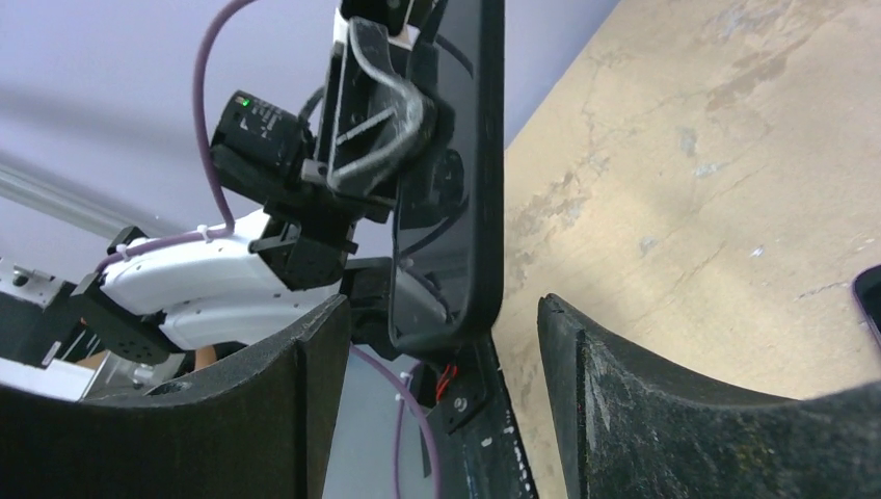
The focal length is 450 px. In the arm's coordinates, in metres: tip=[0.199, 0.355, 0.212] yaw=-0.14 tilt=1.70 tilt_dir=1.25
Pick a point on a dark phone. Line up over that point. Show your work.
Dark phone: pixel (448, 210)
Going straight down, the gripper lands at: (444, 302)
Error right in the image ~ 0.018 m
Error up in the image ~ 0.022 m
Image right, in the arm's axes = (cos(yaw), sin(yaw)) = (cos(-0.14), sin(-0.14)) = (0.990, -0.140)
Image up, in the arm's axes = (-sin(yaw), cos(yaw)) = (0.140, 0.990)
Move = error right * image right + error up * image up = 0.018 * (0.990, -0.140) + 0.022 * (0.140, 0.990) = (0.021, 0.019) m
Target = tip + move = (0.199, 0.355) + (0.021, 0.019) = (0.220, 0.374) m
Distance to move = sqrt(0.021**2 + 0.019**2) = 0.028 m
Lined up already (within 0.02 m)? 0.028 >= 0.02, so no
